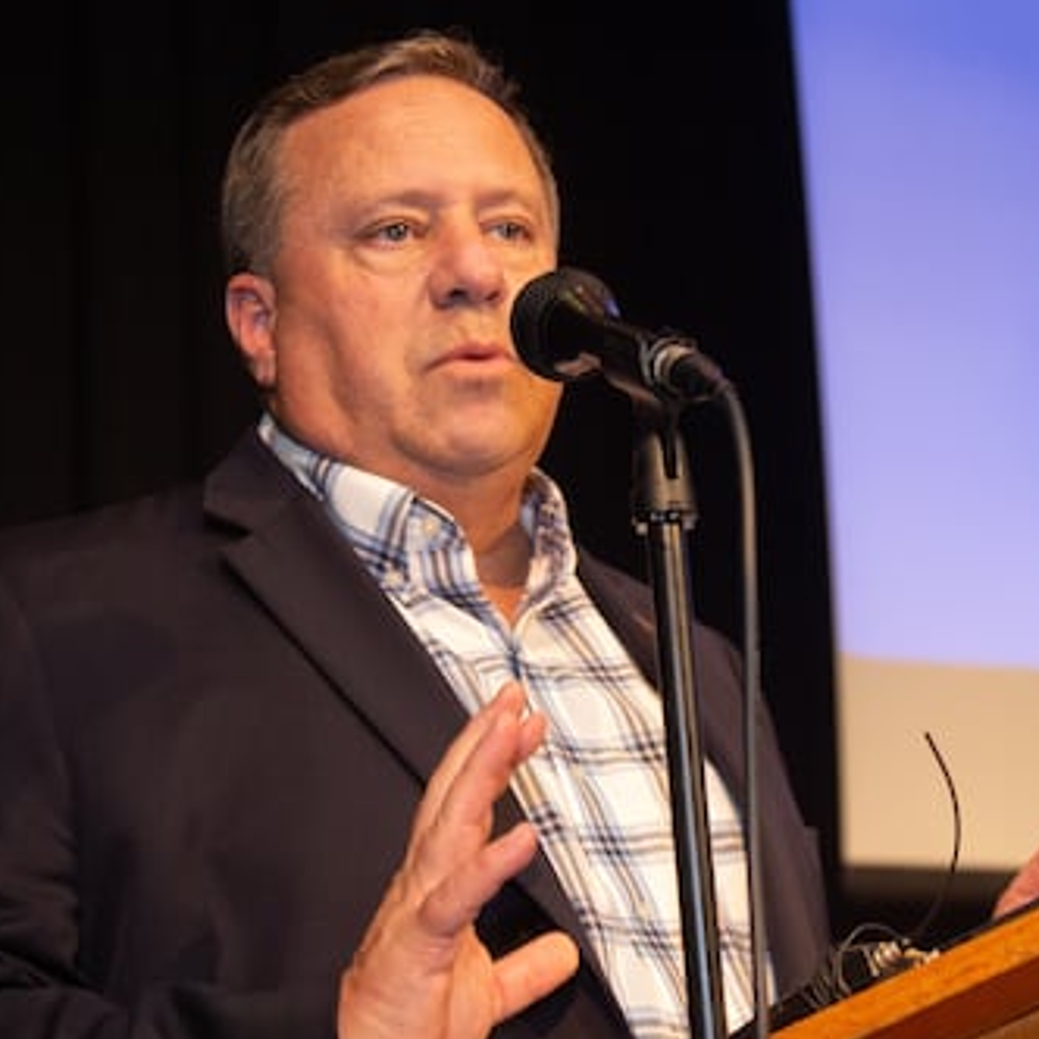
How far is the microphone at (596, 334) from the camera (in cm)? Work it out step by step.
Edge pixels: (530, 281), (706, 402)
Actual size across the line of sight ~ 9.1 cm
Apparent size = sqrt((706 - 530)**2 + (402 - 281)**2) = 214 px
Focal length ~ 4040 px
Depth = focal length * actual size / apparent size = 4040 * 9.1 / 214 = 171.8 cm
